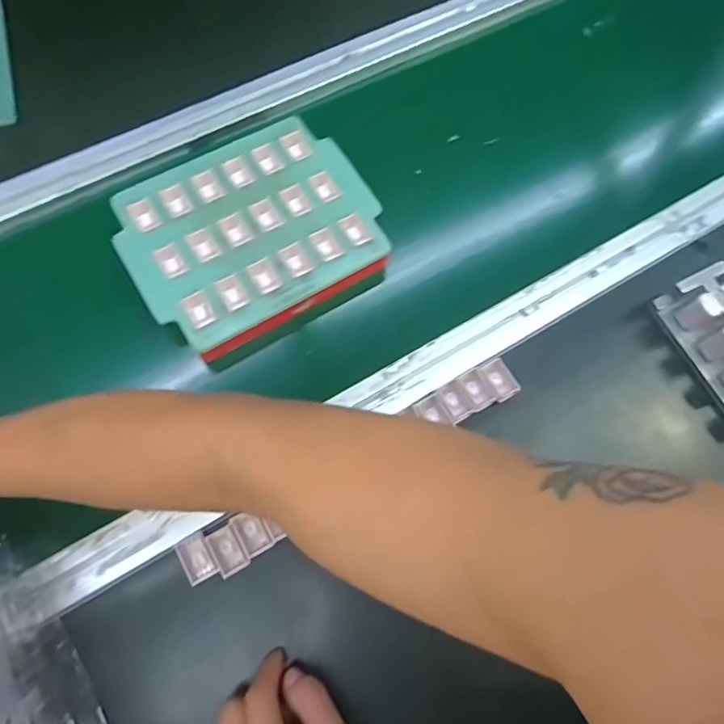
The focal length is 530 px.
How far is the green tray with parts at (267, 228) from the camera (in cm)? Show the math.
Edge pixels: (142, 298), (361, 177)
True size ≈ 23.9 cm
Size in pixels = √((361 - 142)² + (298 - 177)²) = 250 px
Distance from the camera = focal length · true size / size in pixels = 530 · 23.9 / 250 = 50.7 cm
